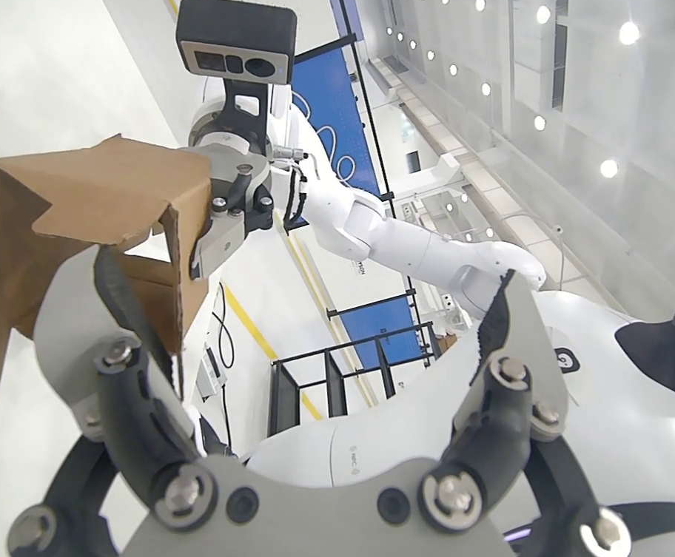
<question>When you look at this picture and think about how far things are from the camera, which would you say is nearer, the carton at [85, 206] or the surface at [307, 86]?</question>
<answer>The carton at [85, 206] is closest.</answer>
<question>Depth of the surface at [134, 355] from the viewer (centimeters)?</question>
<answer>Maybe 7.7 cm.</answer>
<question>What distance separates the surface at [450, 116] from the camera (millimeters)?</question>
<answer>Estimated at 5943 mm.</answer>
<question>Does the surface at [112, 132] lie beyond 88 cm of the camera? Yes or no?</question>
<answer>no</answer>
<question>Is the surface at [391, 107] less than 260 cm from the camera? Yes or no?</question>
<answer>no</answer>
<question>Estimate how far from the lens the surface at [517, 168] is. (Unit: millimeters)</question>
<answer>Depth: 5016 mm.</answer>
